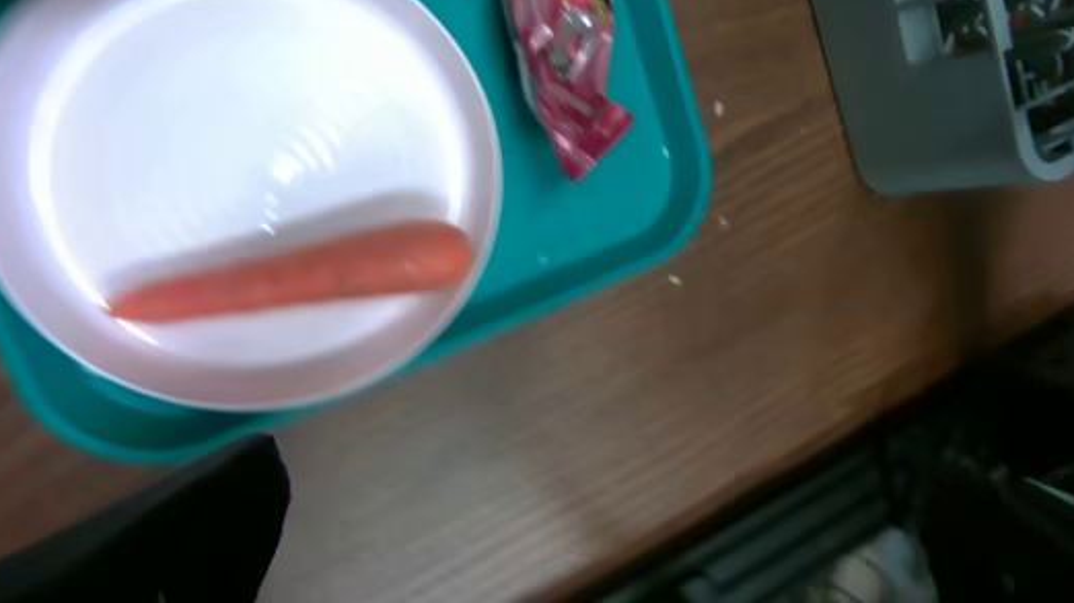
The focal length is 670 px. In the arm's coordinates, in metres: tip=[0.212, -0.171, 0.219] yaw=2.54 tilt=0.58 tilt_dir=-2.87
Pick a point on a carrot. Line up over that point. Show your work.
Carrot: at (412, 256)
Spot straight below the gripper: (411, 301)
Gap right in the picture: about -0.002 m
Gap up in the picture: about 0.020 m
Picture right, in the arm's axes = (cos(yaw), sin(yaw)) = (cos(2.54), sin(2.54)) = (-0.824, 0.566)
Picture up, in the arm's axes = (-sin(yaw), cos(yaw)) = (-0.566, -0.824)
Move = gap right * picture right + gap up * picture up = -0.002 * (-0.824, 0.566) + 0.020 * (-0.566, -0.824) = (-0.010, -0.018) m
Goal = tip + move = (0.212, -0.171) + (-0.010, -0.018) = (0.202, -0.189) m
Distance to move = sqrt((-0.010)^2 + (-0.018)^2) = 0.021 m
Lined up already (within 0.02 m)? 0.021 >= 0.02, so no
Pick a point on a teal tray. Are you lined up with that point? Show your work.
Teal tray: at (595, 229)
Spot straight below the gripper: (411, 301)
Gap right in the picture: about 0.090 m
Gap up in the picture: about 0.031 m
Picture right, in the arm's axes = (cos(yaw), sin(yaw)) = (cos(2.54), sin(2.54)) = (-0.824, 0.566)
Picture up, in the arm's axes = (-sin(yaw), cos(yaw)) = (-0.566, -0.824)
Move = gap right * picture right + gap up * picture up = 0.090 * (-0.824, 0.566) + 0.031 * (-0.566, -0.824) = (-0.092, 0.025) m
Goal = tip + move = (0.212, -0.171) + (-0.092, 0.025) = (0.120, -0.146) m
Distance to move = sqrt((-0.092)^2 + 0.025^2) = 0.095 m
Lined up (within 0.02 m)? 0.095 >= 0.02, so no
